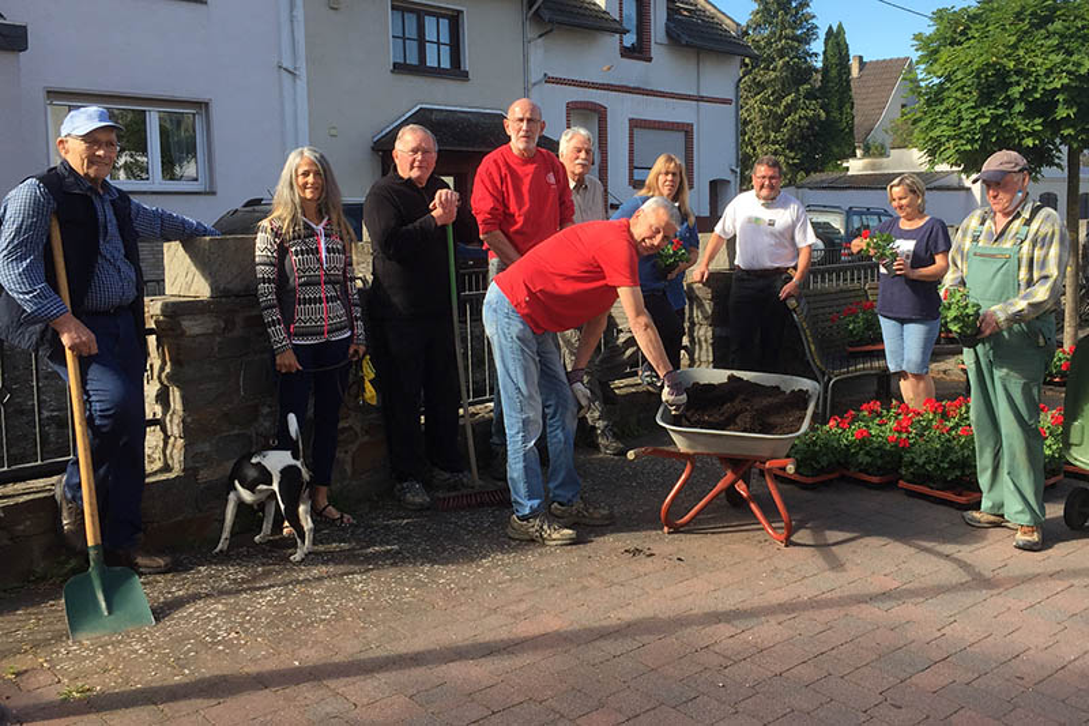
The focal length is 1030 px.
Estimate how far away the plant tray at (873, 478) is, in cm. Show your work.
Edge pixels: (844, 475), (897, 480)
True size ≈ 33.4 cm
Size in the image = √((897 − 844)² + (480 − 475)²) = 53 px
Depth = focal length × true size / size in the image = 1030 × 33.4 / 53 = 649.1 cm
